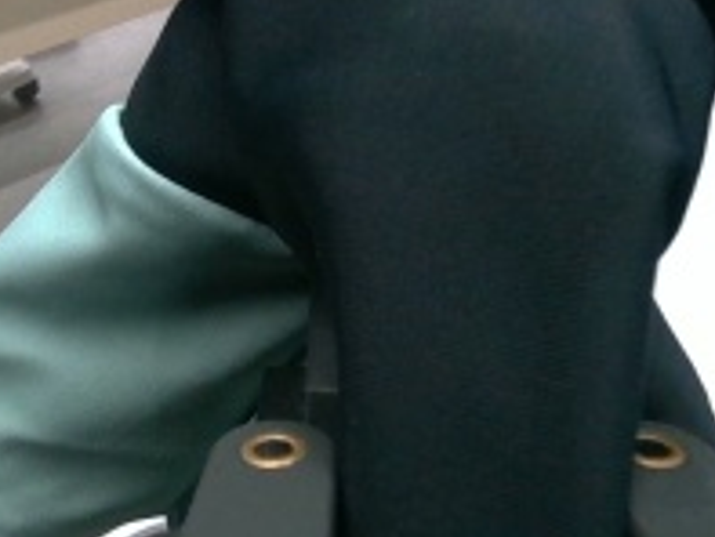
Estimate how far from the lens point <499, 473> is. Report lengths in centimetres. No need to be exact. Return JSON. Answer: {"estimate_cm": 7}
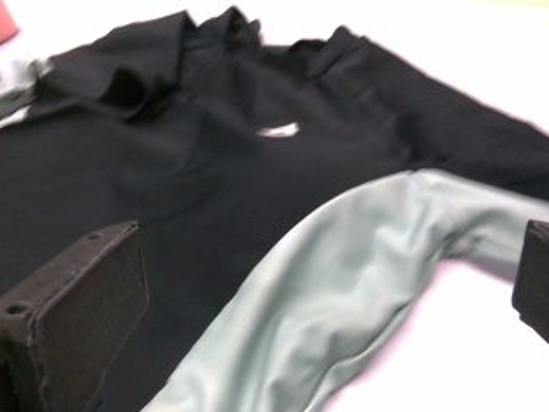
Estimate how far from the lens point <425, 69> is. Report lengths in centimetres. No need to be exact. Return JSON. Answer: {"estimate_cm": 27}
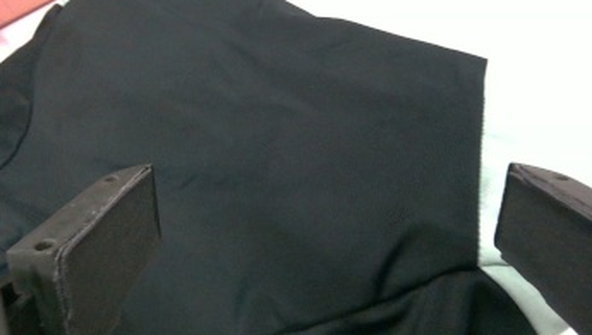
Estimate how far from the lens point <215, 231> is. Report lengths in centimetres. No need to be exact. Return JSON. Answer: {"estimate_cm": 17}
